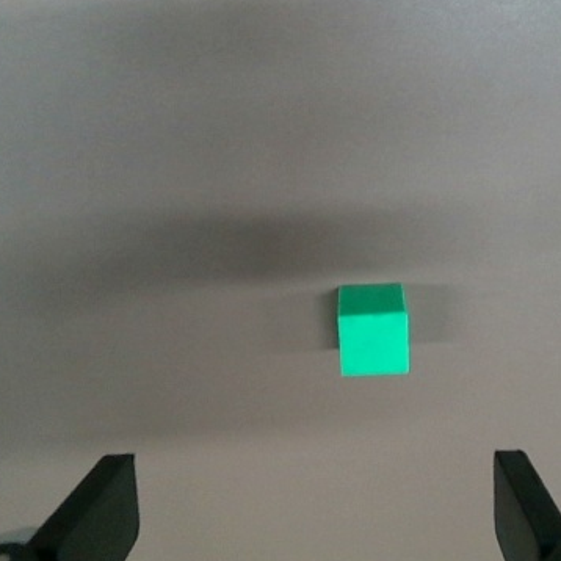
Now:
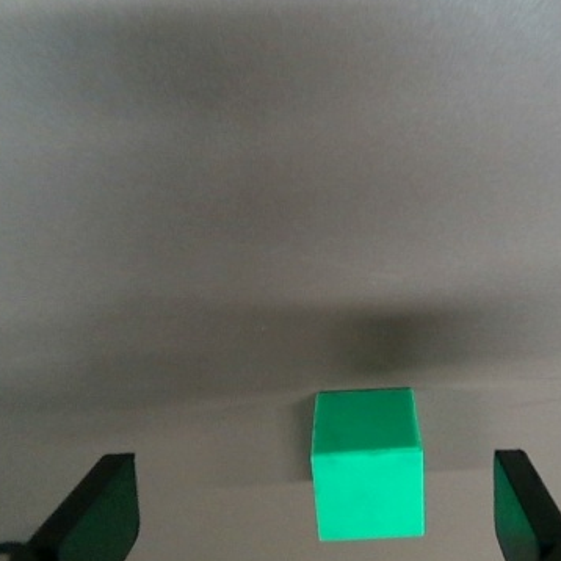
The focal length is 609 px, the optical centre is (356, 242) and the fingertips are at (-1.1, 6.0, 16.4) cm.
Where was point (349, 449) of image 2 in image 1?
[361, 313]
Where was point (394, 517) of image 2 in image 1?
[389, 361]
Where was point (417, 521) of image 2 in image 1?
[404, 362]
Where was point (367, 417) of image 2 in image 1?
[372, 298]
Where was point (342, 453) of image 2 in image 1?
[356, 316]
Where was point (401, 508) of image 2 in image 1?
[394, 354]
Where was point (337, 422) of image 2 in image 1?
[352, 298]
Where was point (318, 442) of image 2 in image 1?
[341, 311]
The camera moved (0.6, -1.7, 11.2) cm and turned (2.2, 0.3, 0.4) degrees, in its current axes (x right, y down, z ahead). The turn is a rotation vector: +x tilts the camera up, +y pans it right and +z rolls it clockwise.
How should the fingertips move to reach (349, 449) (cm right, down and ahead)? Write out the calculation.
In image 1: (361, 313)
Lens distortion: small
Without the rotation = (361, 313) rotated by (-2.2, -0.3, -0.4) degrees = (358, 337)
Parallax in y = 337 - 449 = -112 px
Pixels from centre = 337 - 242 = 95 px
Depth = (focal length × move down - pixels from centre × move ahead) / parallax = (609 × (-1.7) - 95 × 11.2) / (-112) = (-1035.3 - 1064) / (-112) = -2099.3 / (-112) = 18.7 cm
Right of the camera = (x - centre x) × depth / focal length = (349 - 356) × 18.7 / 609 = -0.2 cm
Down from the camera = (y - centre y) × depth / focal length = (449 - 242) × 18.7 / 609 = 6.4 cm
From the fingertips = (right, down, depth) - fingertips = (-0.2, 6.4, 18.7) - (-1.1, 6.0, 16.4) = (0.9, 0.4, 2.3) cm
Is that point where the fingertips would close? no
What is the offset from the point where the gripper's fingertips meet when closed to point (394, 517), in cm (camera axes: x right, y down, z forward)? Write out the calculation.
In image 1: (389, 361)
Lens distortion: small
Without the rotation = (389, 361) rotated by (-2.2, -0.3, -0.4) degrees = (387, 385)
Parallax in y = 385 - 517 = -132 px
Pixels from centre = 385 - 242 = 143 px
Depth = (focal length × move down - pixels from centre × move ahead) / parallax = (609 × (-1.7) - 143 × 11.2) / (-132) = (-1035.3 - 1601.6) / (-132) = -2636.9 / (-132) = 20.0 cm
Right of the camera = (x - centre x) × depth / focal length = (394 - 356) × 20.0 / 609 = 1.2 cm
Down from the camera = (y - centre y) × depth / focal length = (517 - 242) × 20.0 / 609 = 9.0 cm
From the fingertips = (right, down, depth) - fingertips = (1.2, 9.0, 20.0) - (-1.1, 6.0, 16.4) = (2.3, 3.0, 3.6) cm
Is that point where the fingertips would close? no
